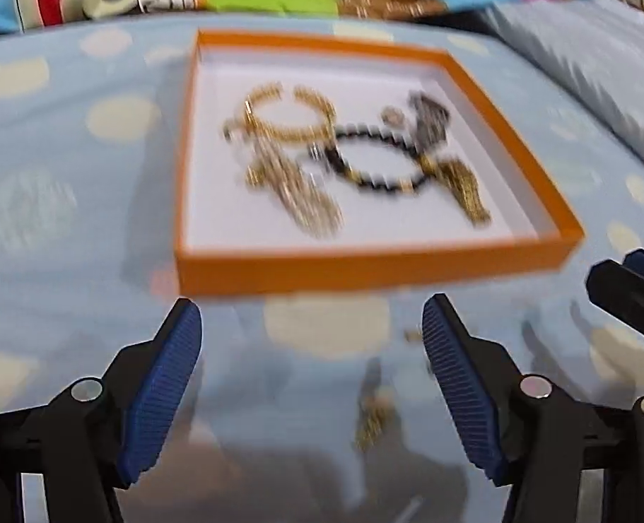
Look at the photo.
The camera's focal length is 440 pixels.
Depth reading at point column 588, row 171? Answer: ~304 mm
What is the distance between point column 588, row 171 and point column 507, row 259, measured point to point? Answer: ~177 mm
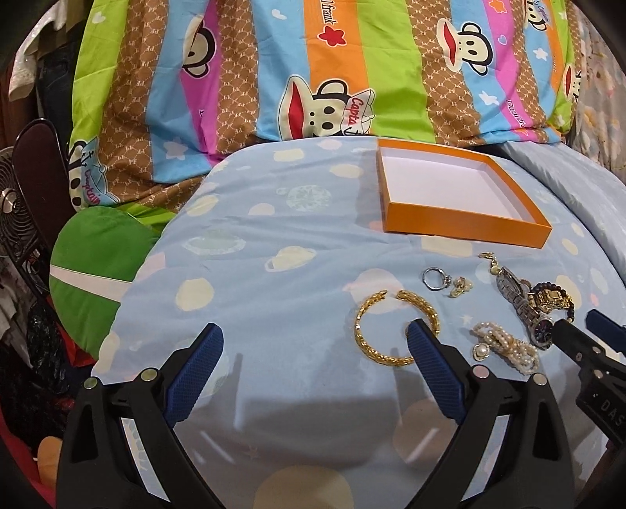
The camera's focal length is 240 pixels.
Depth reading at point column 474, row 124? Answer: ~410 mm
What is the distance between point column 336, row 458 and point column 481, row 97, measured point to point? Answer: ~746 mm
